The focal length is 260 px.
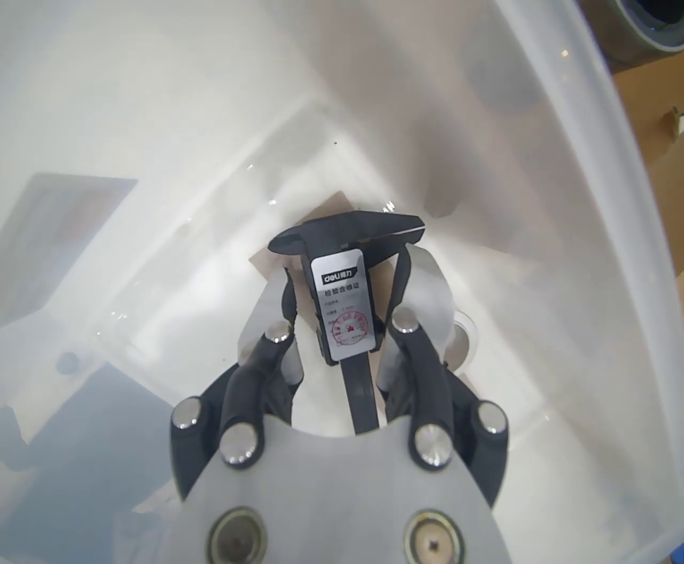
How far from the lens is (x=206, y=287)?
0.430ft

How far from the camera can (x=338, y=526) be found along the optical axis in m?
0.045

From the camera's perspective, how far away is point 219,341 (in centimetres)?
14.0

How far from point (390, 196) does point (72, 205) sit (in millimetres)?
155

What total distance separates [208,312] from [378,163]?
116mm

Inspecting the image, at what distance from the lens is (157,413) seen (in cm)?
14.9

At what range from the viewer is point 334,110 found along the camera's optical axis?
0.116 meters

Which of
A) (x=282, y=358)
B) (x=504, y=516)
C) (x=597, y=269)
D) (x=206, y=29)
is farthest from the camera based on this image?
(x=504, y=516)

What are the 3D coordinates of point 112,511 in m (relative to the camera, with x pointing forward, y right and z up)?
(0.171, -0.176, -0.184)

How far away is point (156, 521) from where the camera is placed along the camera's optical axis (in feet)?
0.584

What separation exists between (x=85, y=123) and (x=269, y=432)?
0.493 ft

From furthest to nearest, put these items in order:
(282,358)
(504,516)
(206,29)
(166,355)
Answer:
1. (504,516)
2. (166,355)
3. (206,29)
4. (282,358)

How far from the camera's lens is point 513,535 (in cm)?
24.6

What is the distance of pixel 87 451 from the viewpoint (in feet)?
0.500

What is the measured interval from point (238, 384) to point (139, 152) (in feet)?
0.373

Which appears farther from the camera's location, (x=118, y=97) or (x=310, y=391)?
(x=310, y=391)

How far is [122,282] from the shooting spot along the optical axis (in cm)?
12.5

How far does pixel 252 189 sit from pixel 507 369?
196mm

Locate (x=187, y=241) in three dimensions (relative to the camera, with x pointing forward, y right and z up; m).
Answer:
(0.124, -0.076, 0.015)

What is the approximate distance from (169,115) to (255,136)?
0.126ft

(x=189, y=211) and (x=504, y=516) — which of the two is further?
(x=504, y=516)

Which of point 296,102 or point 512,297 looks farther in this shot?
point 512,297

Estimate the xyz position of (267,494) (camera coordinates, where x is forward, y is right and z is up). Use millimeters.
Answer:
(50, -15, -45)
